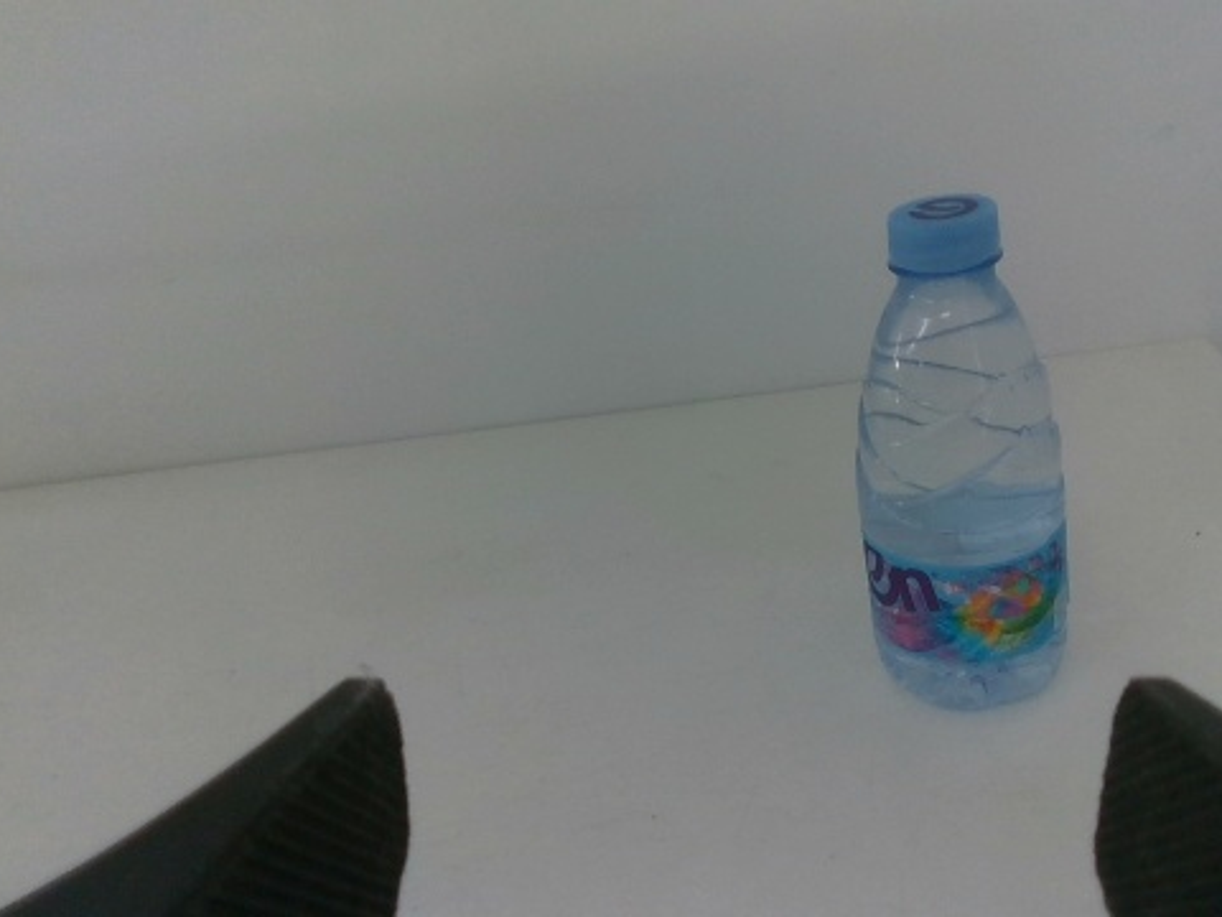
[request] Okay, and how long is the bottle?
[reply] roughly 0.16 m
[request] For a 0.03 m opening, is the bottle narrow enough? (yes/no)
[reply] no
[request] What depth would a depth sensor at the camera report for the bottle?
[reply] roughly 0.33 m
